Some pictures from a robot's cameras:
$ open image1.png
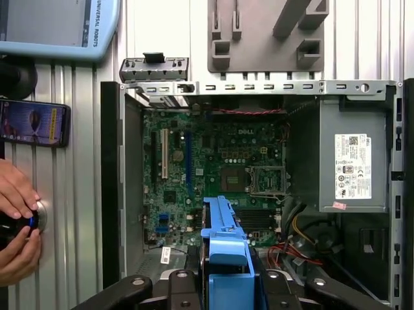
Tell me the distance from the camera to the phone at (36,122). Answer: The depth is 0.468 meters.
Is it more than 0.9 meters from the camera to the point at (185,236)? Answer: No.
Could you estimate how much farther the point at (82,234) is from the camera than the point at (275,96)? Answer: Roughly 0.176 meters.
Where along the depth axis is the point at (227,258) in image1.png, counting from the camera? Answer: Depth: 0.116 meters.
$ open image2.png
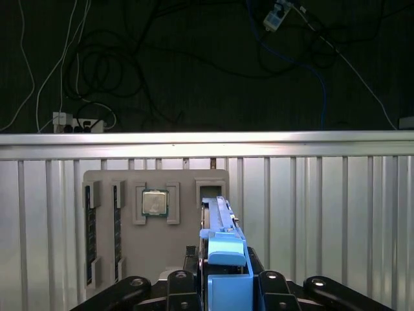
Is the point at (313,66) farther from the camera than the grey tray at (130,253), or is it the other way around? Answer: the point at (313,66)
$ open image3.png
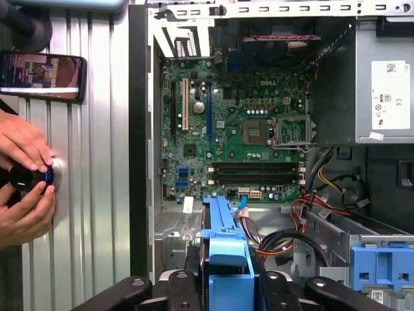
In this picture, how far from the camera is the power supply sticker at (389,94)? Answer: Estimated at 0.290 meters.
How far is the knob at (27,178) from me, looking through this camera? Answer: Looks like 0.423 meters.
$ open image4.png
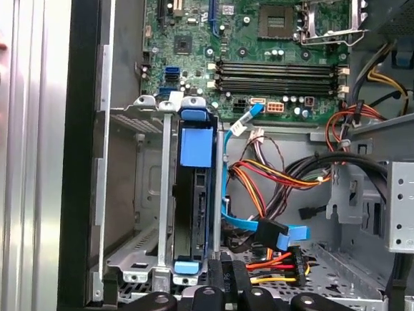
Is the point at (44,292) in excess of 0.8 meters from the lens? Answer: No.
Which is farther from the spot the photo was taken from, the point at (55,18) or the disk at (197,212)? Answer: It would be the point at (55,18).
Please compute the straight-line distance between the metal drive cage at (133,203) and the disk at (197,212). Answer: Around 0.165 meters, point to point.
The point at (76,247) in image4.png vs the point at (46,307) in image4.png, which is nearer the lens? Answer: The point at (76,247) in image4.png is the nearer one.
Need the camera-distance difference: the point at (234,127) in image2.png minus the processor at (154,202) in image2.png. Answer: Depth difference is 0.873 meters.
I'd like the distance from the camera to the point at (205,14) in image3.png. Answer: The point at (205,14) in image3.png sits about 0.281 meters away.
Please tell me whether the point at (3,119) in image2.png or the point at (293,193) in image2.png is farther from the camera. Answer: It's the point at (3,119) in image2.png.
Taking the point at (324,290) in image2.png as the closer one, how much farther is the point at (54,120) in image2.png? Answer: Something like 1.051 meters.
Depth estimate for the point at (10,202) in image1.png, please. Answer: Depth: 0.433 meters.
